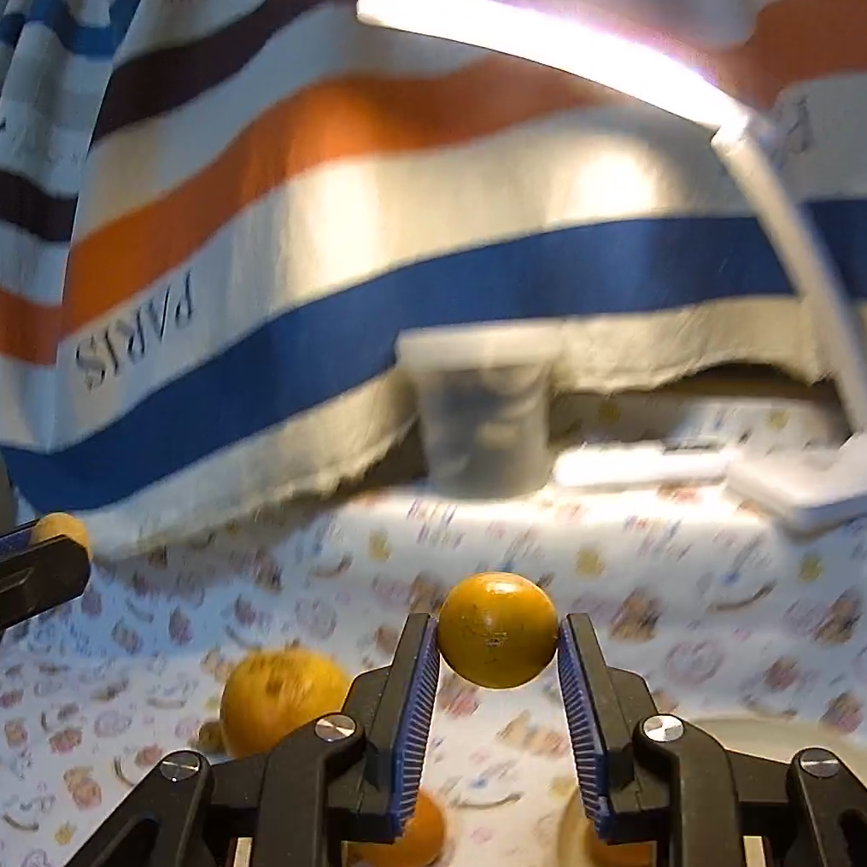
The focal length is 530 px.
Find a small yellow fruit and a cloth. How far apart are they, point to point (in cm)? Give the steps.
Small yellow fruit: at (495, 623), depth ≈ 11.1 cm
Cloth: at (215, 188), depth ≈ 26.7 cm
Gap in the image plane ≈ 29.6 cm
Depth gap = 26.7 − 11.1 = 15.6 cm
Straight-line distance = √(gap in the image plane² + depth gap²) = √(29.6² + 15.6²) = 33.5 cm
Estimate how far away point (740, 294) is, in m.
0.333
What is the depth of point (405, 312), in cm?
32.8
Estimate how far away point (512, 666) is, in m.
0.111
